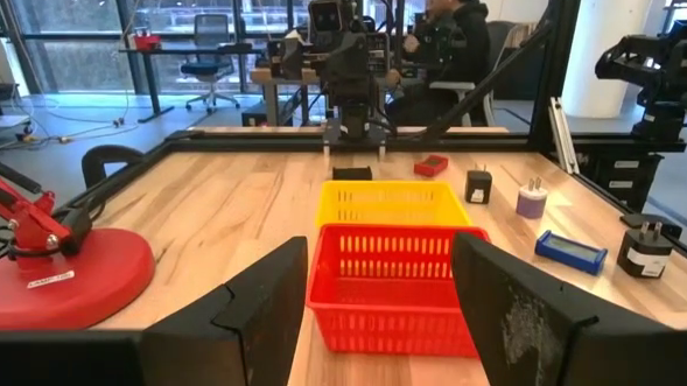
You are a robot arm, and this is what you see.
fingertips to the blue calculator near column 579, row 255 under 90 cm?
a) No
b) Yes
b
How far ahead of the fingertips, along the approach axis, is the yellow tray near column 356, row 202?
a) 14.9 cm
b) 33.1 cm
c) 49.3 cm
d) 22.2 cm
b
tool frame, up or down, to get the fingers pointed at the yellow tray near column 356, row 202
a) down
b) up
a
